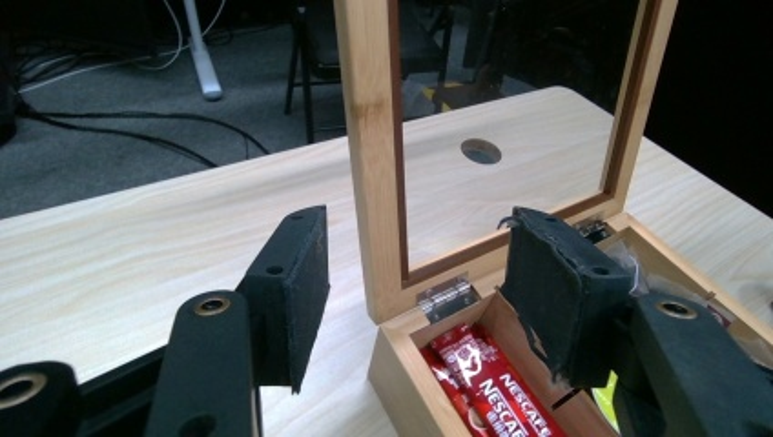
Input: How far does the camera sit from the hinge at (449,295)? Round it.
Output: 24 cm
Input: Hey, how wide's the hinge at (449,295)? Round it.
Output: 2 cm
